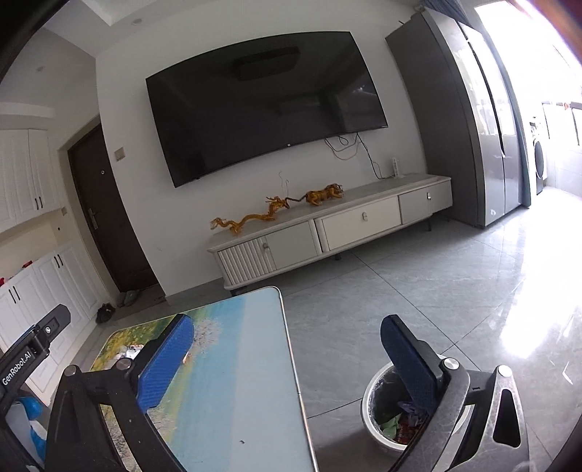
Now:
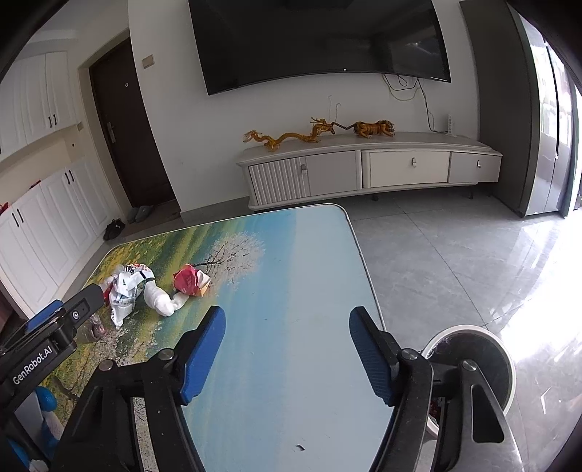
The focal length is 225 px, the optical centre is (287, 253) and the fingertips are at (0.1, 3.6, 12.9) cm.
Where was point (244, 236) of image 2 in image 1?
[209, 320]
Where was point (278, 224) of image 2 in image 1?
[232, 309]
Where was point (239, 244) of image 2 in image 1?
[206, 326]
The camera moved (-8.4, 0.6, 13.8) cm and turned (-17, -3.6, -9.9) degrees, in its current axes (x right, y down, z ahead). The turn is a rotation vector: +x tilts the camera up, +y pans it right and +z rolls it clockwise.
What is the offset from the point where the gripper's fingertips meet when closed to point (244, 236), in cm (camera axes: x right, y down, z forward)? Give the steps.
Match in image 1: (209, 320)
Lens distortion: too large to triangulate
Depth by eye ≈ 36.9 cm
Right of the camera = (x - centre x) × depth / focal length = (244 - 287) × 36.9 / 225 = -7.1 cm
Down from the camera = (y - centre y) × depth / focal length = (236 - 253) × 36.9 / 225 = -2.8 cm
From the fingertips = (right, down, depth) - fingertips = (-7.1, -2.8, 36.9) - (0.1, 3.6, 12.9) = (-7.2, -6.4, 24.0) cm
Would the fingertips close on that exact spot? no
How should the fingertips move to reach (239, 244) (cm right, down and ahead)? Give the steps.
Match in image 1: (206, 326)
Lens distortion: too large to triangulate
Depth by eye ≈ 35.3 cm
Right of the camera ≈ -7.7 cm
Down from the camera ≈ -1.4 cm
From the fingertips = (right, down, depth) - fingertips = (-7.7, -1.4, 35.3) - (0.1, 3.6, 12.9) = (-7.8, -5.0, 22.4) cm
Would the fingertips close on that exact spot? no
